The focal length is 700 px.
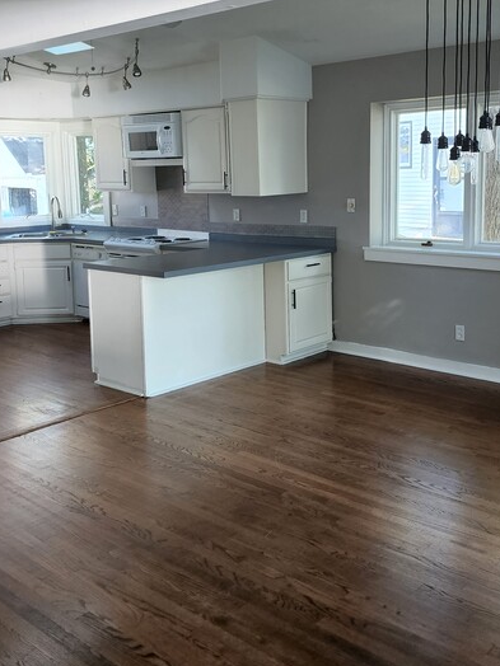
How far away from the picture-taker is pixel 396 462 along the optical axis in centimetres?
357

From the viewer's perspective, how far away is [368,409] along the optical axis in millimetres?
4330

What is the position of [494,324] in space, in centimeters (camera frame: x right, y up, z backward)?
(167, 6, -473)

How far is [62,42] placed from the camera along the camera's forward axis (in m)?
2.74

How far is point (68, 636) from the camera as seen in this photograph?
7.78 feet

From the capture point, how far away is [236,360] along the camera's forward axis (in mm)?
5212

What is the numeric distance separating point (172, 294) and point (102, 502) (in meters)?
1.75

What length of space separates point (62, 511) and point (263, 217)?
3.40 meters

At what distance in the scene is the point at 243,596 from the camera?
2.54 meters

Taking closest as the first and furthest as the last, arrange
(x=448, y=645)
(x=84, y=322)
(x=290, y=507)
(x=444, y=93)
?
(x=448, y=645)
(x=290, y=507)
(x=444, y=93)
(x=84, y=322)

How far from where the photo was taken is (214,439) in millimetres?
3937

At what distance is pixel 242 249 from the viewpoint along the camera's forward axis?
5442 mm

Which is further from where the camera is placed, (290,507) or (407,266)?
(407,266)

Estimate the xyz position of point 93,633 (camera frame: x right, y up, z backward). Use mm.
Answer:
(-498, -957, -2379)

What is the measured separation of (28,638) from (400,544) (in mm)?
1376

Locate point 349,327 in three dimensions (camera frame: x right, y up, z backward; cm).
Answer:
(80, 5, -561)

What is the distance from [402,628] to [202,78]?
4528 mm

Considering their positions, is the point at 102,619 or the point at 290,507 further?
the point at 290,507

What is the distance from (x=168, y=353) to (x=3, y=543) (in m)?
1.97

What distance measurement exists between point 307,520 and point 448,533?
1.89ft

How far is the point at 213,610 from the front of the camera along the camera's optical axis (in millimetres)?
2467

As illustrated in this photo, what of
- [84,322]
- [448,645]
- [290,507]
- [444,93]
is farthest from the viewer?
[84,322]

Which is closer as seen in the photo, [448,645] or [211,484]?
[448,645]
